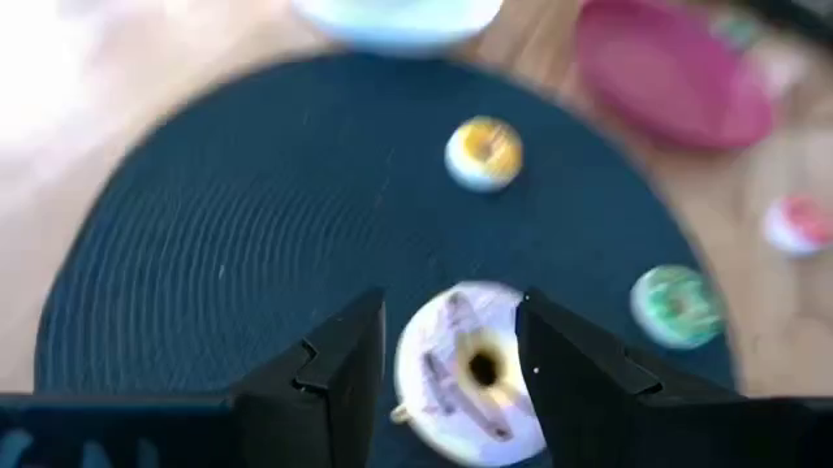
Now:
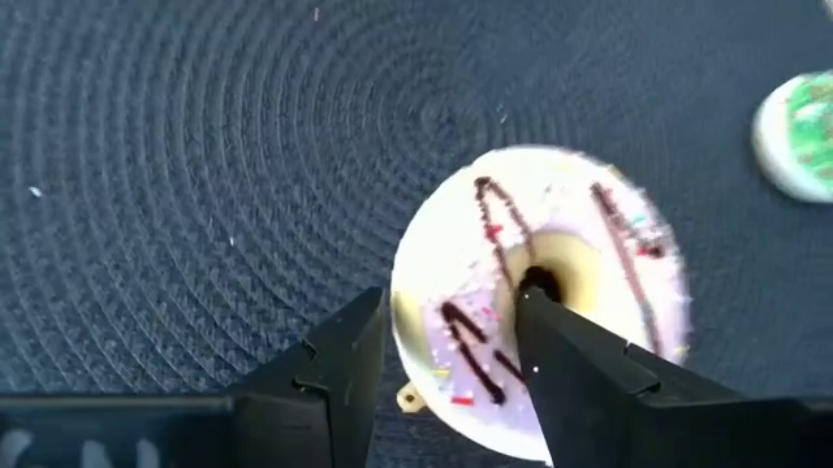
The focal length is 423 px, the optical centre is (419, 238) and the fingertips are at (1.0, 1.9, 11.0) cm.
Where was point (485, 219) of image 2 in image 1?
[454, 314]
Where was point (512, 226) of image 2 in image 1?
[469, 320]
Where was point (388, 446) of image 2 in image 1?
[383, 464]
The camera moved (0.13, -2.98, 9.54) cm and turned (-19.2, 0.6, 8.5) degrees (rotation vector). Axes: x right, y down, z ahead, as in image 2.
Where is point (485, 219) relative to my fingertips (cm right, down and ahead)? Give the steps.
In image 1: (454, 314)
Lens distortion: small
With the camera's turn undone = (454, 314) rotated by (19.2, -0.6, -8.5) degrees = (450, 166)
Shift in y = 166 - 219 = -53 px
Pixels from centre = 166 - 238 = -72 px
Depth = (focal length × move down - pixels from centre × move ahead) / shift = (423 × (-2.98) - (-72) × 9.54) / (-53) = (-1260.54 - (-686.88)) / (-53) = -573.66 / (-53) = 10.8 cm
Right of the camera = (x - centre x) × depth / focal length = (485 - 419) × 10.8 / 423 = 1.7 cm
Down from the camera = (y - centre y) × depth / focal length = (219 - 238) × 10.8 / 423 = -0.5 cm
Offset = (right, down, depth) - fingertips = (1.7, -0.5, 10.8) - (1.0, 1.9, 11.0) = (0.7, -2.4, -0.2) cm
Between the fingers? no
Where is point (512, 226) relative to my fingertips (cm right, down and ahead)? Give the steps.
In image 1: (469, 320)
Lens distortion: small
With the camera's turn undone = (469, 320) rotated by (19.2, -0.6, -8.5) degrees = (465, 169)
Shift in y = 169 - 226 = -57 px
Pixels from centre = 169 - 238 = -69 px
Depth = (focal length × move down - pixels from centre × move ahead) / shift = (423 × (-2.98) - (-69) × 9.54) / (-57) = (-1260.54 - (-658.26)) / (-57) = -602.28 / (-57) = 10.6 cm
Right of the camera = (x - centre x) × depth / focal length = (512 - 419) × 10.6 / 423 = 2.3 cm
Down from the camera = (y - centre y) × depth / focal length = (226 - 238) × 10.6 / 423 = -0.3 cm
Offset = (right, down, depth) - fingertips = (2.3, -0.3, 10.6) - (1.0, 1.9, 11.0) = (1.3, -2.2, -0.4) cm
Between the fingers? no
